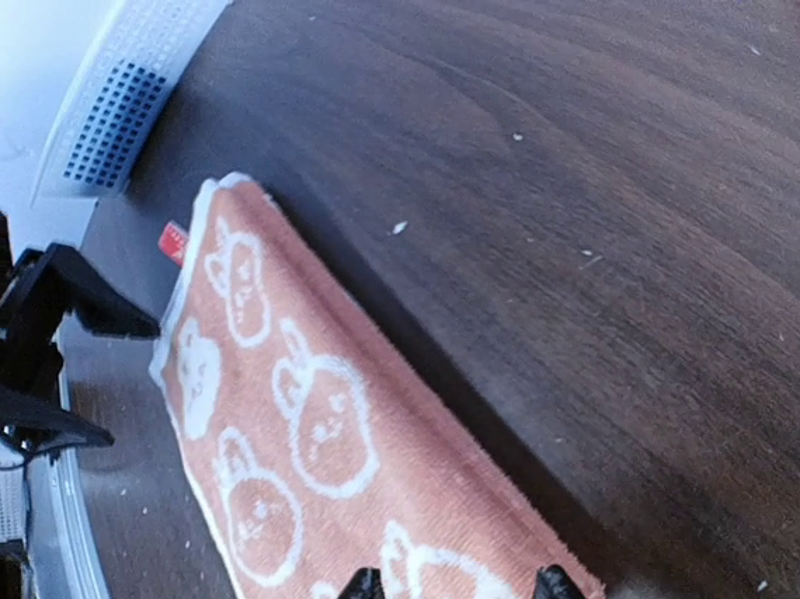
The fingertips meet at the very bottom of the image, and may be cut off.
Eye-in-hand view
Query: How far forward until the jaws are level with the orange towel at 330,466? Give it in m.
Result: That'd be 0.056 m.
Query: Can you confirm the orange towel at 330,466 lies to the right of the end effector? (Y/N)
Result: N
